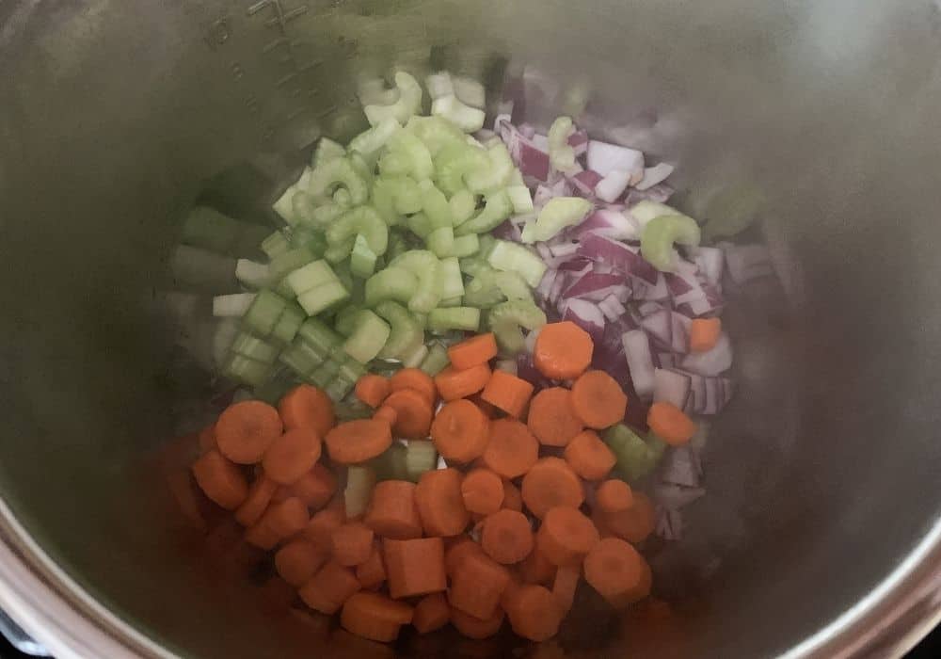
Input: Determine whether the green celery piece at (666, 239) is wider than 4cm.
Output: No.
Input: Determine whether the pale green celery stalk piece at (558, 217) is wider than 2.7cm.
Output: No.
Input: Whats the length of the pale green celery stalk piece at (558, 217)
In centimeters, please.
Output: 2.7
